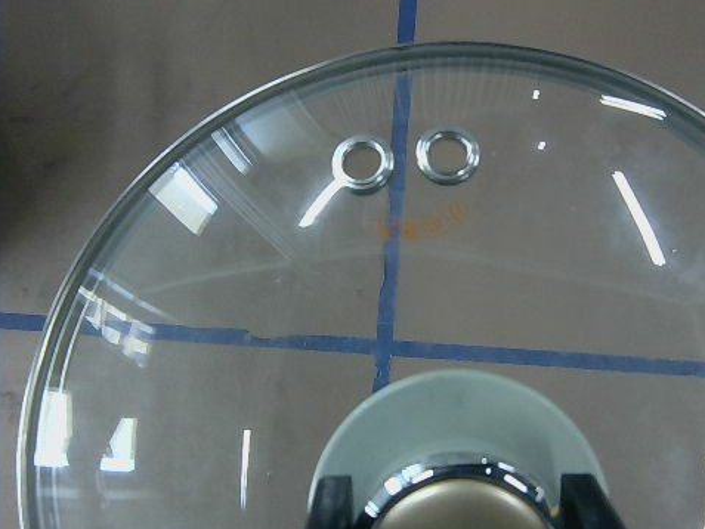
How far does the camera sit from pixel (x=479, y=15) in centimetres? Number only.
38.5
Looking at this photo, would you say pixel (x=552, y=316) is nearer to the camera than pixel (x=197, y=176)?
No.
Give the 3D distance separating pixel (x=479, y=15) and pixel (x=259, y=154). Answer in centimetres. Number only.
22.6
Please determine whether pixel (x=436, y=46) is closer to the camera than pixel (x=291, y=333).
Yes.
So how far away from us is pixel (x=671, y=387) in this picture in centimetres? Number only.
39.0
